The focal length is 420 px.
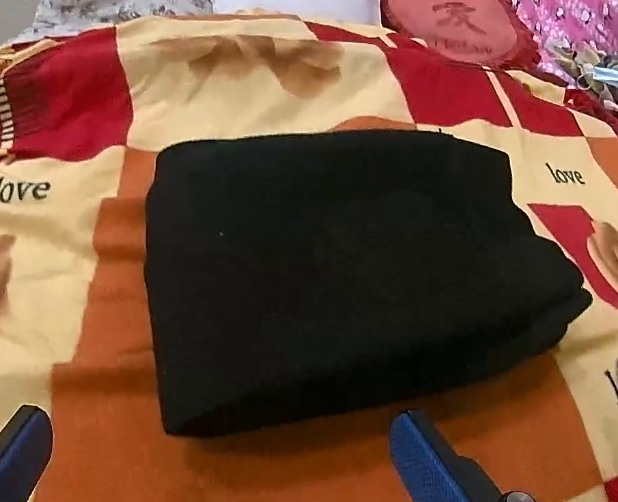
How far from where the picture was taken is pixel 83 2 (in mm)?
767

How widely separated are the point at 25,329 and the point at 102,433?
73 millimetres

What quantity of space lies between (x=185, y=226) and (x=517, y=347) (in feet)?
0.51

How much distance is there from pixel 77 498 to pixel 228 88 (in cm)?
32.7

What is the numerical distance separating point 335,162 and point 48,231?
0.570 ft

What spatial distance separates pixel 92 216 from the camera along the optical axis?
0.24m

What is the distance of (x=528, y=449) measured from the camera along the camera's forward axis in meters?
0.16

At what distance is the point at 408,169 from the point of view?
213 millimetres

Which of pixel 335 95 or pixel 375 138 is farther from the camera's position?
pixel 335 95

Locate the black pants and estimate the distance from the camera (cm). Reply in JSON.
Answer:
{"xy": [336, 270], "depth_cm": 16.4}

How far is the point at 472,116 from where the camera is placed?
37.8 centimetres

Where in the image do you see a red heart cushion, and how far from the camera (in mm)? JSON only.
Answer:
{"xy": [458, 18], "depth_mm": 859}

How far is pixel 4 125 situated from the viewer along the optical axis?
0.32m

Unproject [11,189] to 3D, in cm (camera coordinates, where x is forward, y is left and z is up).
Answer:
(25.1, 21.3, 5.2)

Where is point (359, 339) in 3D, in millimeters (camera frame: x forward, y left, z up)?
(142, -18, -30)

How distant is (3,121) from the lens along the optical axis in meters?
0.32

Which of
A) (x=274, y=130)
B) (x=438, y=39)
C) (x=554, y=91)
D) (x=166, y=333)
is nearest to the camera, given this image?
(x=166, y=333)

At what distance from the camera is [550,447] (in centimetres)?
16.5

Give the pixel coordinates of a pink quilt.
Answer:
(601, 18)

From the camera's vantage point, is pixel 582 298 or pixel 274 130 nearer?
pixel 582 298

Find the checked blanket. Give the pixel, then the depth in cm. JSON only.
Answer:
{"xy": [61, 278], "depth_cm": 19.9}
